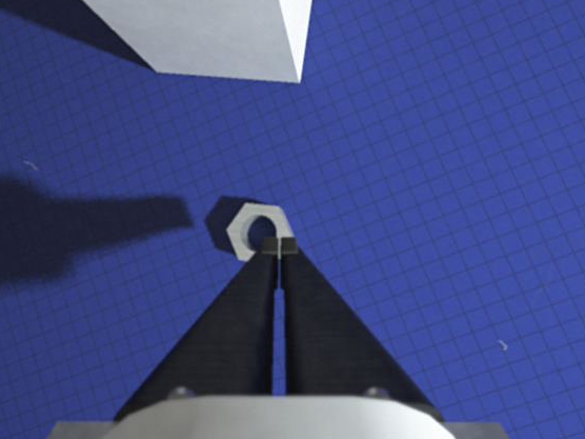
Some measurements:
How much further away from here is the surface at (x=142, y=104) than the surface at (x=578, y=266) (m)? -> Roughly 0.038m.
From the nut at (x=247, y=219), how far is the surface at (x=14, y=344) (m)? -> Roughly 0.178m.
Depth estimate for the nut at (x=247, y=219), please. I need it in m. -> Roughly 0.217m.
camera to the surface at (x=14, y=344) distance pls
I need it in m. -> Roughly 0.244m.
